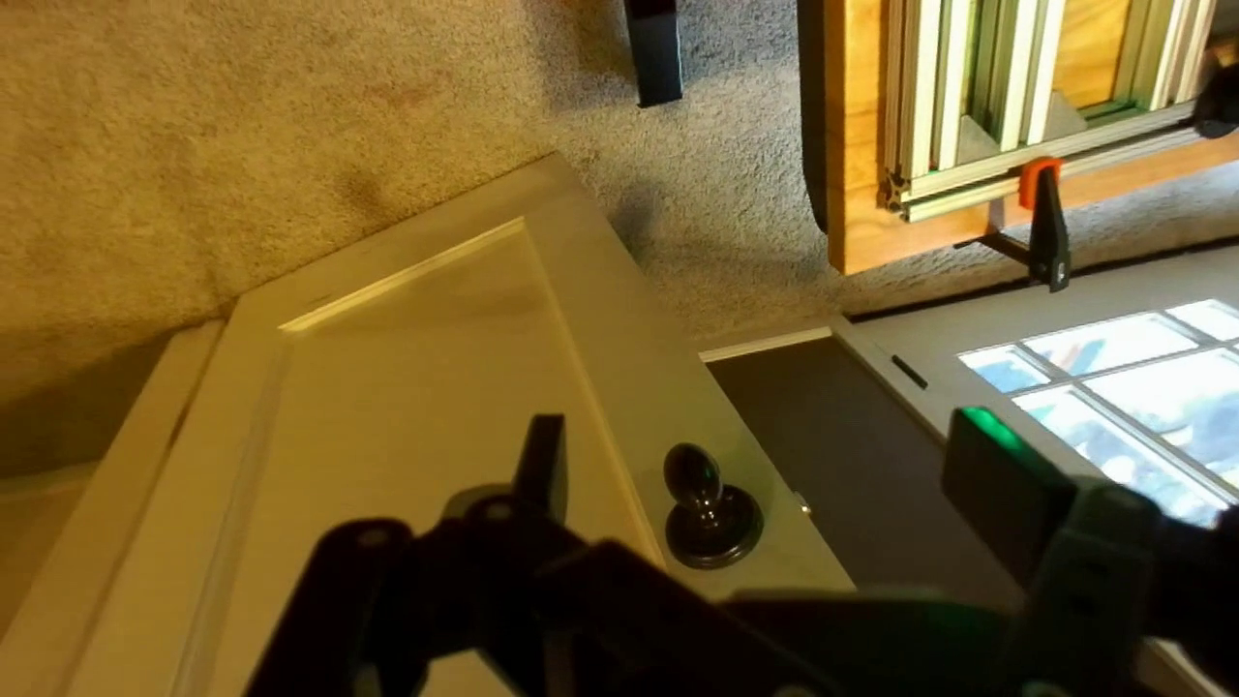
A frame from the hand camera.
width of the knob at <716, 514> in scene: 62 mm.
